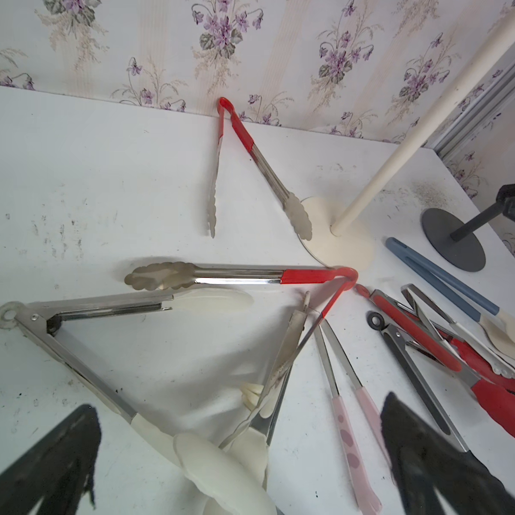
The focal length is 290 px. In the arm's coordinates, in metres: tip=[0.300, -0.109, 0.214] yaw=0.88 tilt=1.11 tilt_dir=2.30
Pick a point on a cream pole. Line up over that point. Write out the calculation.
Cream pole: pixel (483, 56)
Where the gripper would land: (191, 443)
Gap right in the picture ≈ 0.207 m
Gap up in the picture ≈ 0.267 m
Picture right, in the arm's axes = (cos(yaw), sin(yaw)) = (cos(0.88), sin(0.88)) = (0.637, 0.771)
Picture up, in the arm's axes = (-sin(yaw), cos(yaw)) = (-0.771, 0.637)
Move = gap right * picture right + gap up * picture up = 0.207 * (0.637, 0.771) + 0.267 * (-0.771, 0.637) = (-0.074, 0.330) m
New position = tip + move = (0.300, -0.109) + (-0.074, 0.330) = (0.226, 0.221) m
Distance to move = sqrt((-0.074)^2 + 0.330^2) = 0.338 m
Already lined up (within 0.02 m)? 0.338 >= 0.02, so no
